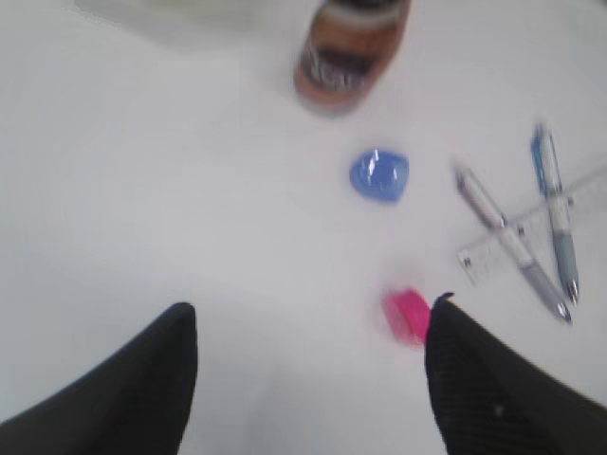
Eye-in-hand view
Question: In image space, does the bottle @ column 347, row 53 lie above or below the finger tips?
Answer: Above

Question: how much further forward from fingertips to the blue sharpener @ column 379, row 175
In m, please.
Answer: 0.21m

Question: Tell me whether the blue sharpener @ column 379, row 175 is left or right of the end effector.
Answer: Right

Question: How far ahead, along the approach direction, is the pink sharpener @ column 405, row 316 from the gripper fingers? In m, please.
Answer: 0.15m

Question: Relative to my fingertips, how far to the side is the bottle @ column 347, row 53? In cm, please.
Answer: 2cm to the right

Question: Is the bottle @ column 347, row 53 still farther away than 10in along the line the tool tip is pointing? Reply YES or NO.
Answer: NO

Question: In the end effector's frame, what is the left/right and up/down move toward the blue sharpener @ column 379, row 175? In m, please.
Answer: 0.05m to the right, 0.02m down

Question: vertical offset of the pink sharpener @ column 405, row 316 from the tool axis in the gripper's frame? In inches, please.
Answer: 4in down

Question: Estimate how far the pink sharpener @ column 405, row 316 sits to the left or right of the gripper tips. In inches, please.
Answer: 2in to the right

